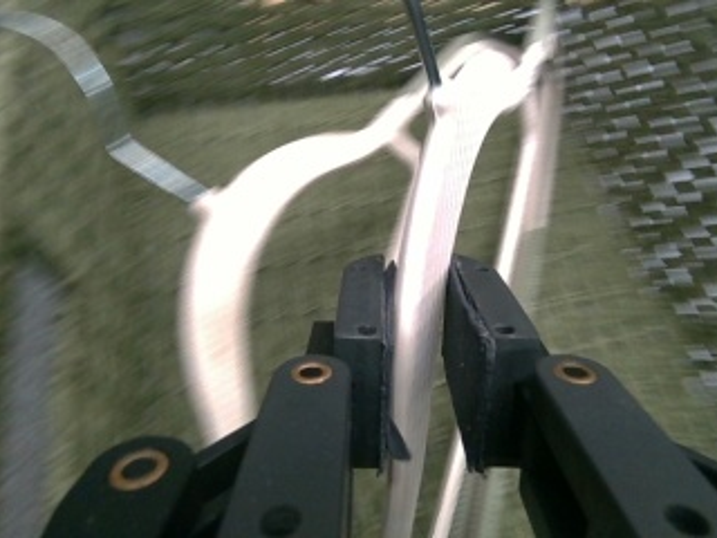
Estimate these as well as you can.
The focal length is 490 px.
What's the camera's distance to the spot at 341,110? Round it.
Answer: Approximately 11 in.
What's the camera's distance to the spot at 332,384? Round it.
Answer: Approximately 3 in.
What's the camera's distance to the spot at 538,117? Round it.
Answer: Approximately 11 in.
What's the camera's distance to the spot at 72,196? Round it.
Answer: Approximately 6 in.
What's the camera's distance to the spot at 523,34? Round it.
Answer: Approximately 11 in.
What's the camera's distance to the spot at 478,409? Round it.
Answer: Approximately 3 in.
